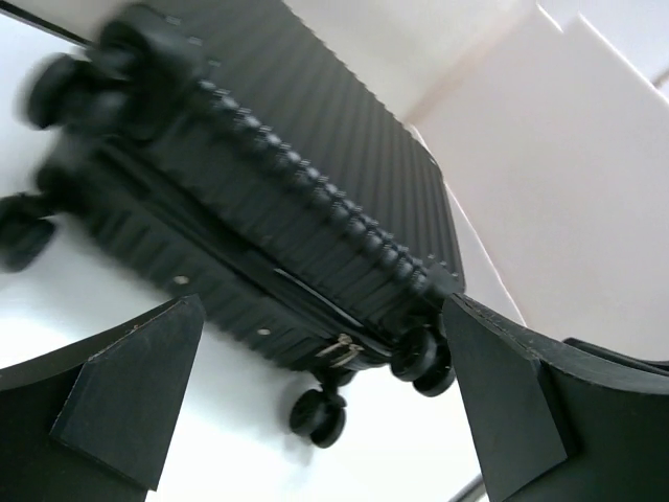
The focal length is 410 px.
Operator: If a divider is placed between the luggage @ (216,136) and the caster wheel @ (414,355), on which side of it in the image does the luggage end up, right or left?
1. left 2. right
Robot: 1
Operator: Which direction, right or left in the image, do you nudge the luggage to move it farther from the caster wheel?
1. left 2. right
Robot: 1
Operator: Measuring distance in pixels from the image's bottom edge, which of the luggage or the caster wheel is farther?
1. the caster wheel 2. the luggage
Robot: 2
